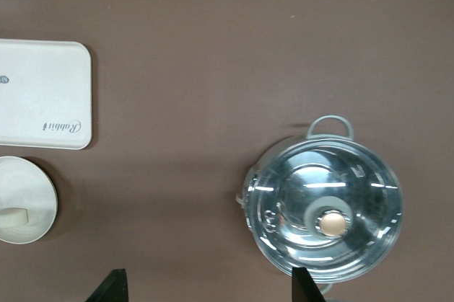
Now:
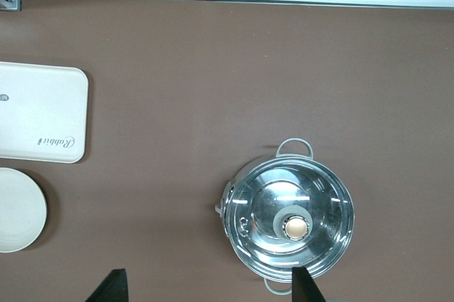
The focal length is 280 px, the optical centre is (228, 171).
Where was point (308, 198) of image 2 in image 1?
[344, 184]
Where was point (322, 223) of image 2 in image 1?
[360, 214]
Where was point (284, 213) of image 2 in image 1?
[318, 206]
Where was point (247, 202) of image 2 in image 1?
[272, 190]
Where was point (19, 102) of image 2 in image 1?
[19, 84]
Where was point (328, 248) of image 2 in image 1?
[366, 242]
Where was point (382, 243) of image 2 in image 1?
[431, 235]
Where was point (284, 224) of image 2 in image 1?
[318, 219]
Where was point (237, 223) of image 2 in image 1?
[261, 215]
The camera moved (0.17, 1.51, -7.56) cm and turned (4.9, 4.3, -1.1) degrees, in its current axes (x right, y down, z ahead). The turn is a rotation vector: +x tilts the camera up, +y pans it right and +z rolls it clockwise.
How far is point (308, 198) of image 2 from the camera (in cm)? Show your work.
In image 1: (344, 184)
Lens distortion: small
With the camera's turn undone = (344, 184) rotated by (-4.9, -4.3, 1.1) degrees = (320, 209)
Disparity in x = 320 - 308 = 12 px
Pixels from centre = 320 - 228 = 92 px
Depth = (focal length * move right - pixels from centre * move ahead) / disparity = (280 * 0.17 - 92 * (-7.56)) / 12 = (47.6 - (-695.52)) / 12 = 743.12 / 12 = 61.9 cm
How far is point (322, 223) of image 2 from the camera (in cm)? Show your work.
In image 1: (360, 214)
Lens distortion: small
With the camera's turn undone = (360, 214) rotated by (-4.9, -4.3, 1.1) degrees = (336, 239)
Disparity in y = 239 - 223 = 16 px
Pixels from centre = 239 - 171 = 68 px
Depth = (focal length * move down - pixels from centre * move ahead) / disparity = (280 * 1.51 - 68 * (-7.56)) / 16 = (422.8 - (-514.08)) / 16 = 936.88 / 16 = 58.6 cm
